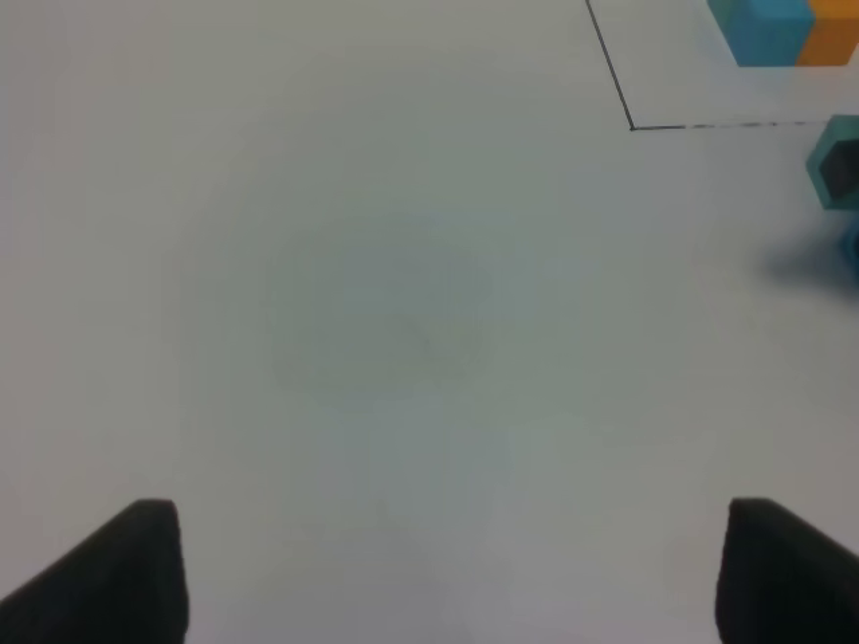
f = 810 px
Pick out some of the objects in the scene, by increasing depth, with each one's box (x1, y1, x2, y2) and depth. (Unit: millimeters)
- blue block: [840, 224, 859, 278]; 452 mm
- blue block: [723, 0, 815, 67]; 538 mm
- orange block: [796, 0, 859, 66]; 541 mm

